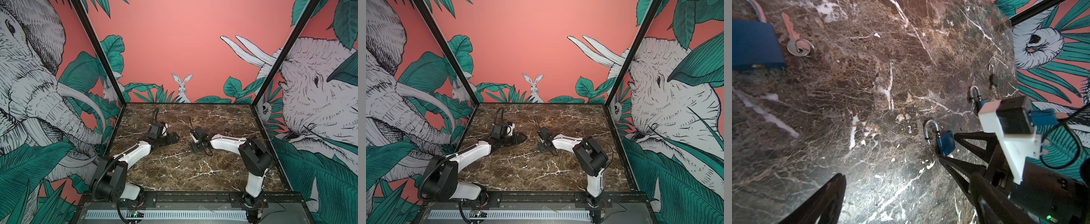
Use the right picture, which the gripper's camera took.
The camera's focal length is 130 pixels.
In this picture, how far from the camera is the spot at pixel (897, 84)?
20.2 centimeters
Which is more close to camera, the spot at pixel (883, 95) or the spot at pixel (1037, 82)?
the spot at pixel (883, 95)
Camera distance of the spot at pixel (939, 95)?
25.6 centimeters
What's the additional depth of the spot at pixel (897, 72) compared with the spot at pixel (782, 31)?
7.5 centimeters
